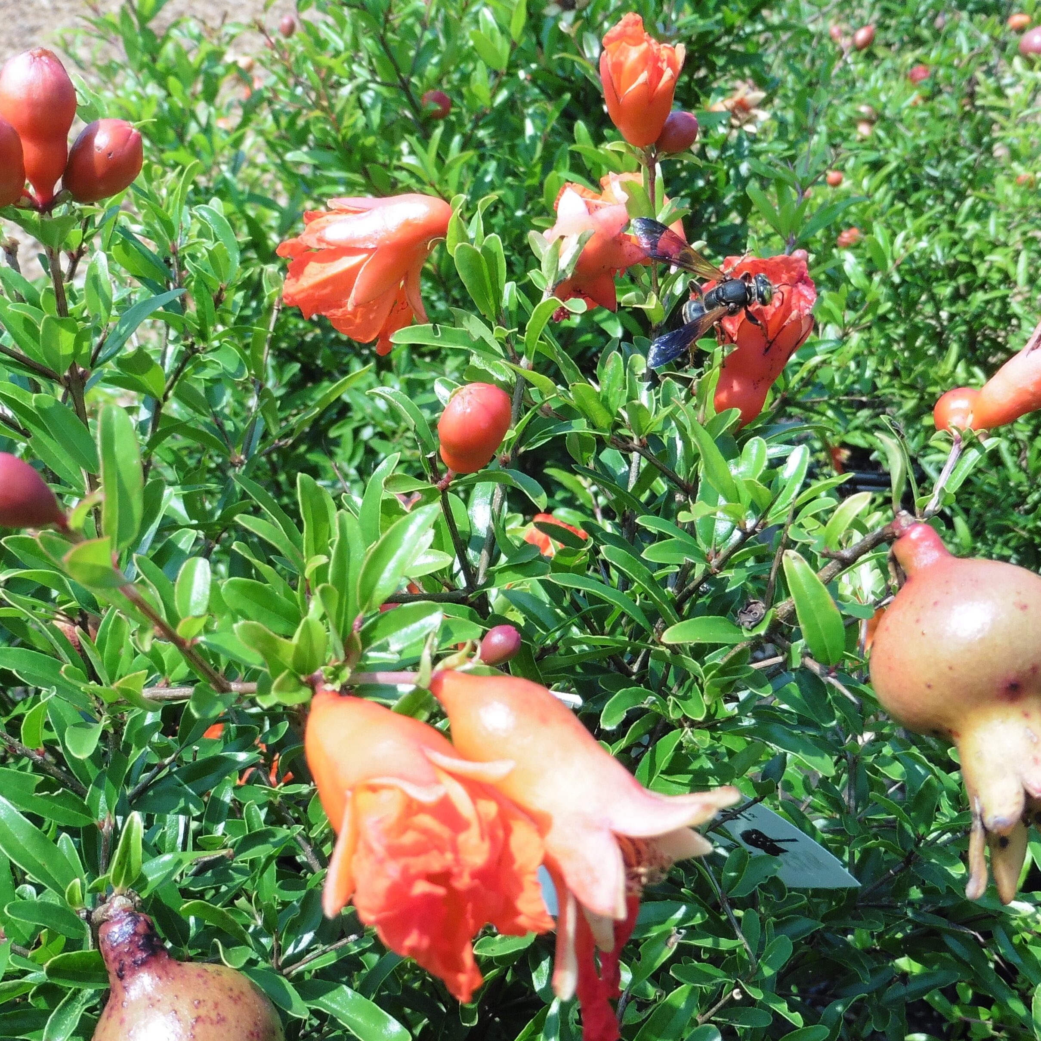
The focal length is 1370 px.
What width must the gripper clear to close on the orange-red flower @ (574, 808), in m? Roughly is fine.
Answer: About 0.03 m
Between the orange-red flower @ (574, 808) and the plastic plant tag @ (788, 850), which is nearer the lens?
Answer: The orange-red flower
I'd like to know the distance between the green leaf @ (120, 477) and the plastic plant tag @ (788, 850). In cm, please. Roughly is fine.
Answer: About 16 cm
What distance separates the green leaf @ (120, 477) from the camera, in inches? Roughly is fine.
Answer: About 9 in
